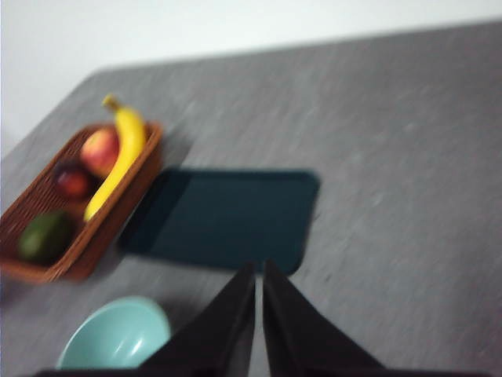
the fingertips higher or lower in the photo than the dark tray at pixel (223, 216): lower
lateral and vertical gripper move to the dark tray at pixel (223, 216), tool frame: left 4.5 cm, down 13.7 cm
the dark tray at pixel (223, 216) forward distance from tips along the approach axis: 32.7 cm
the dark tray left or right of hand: left
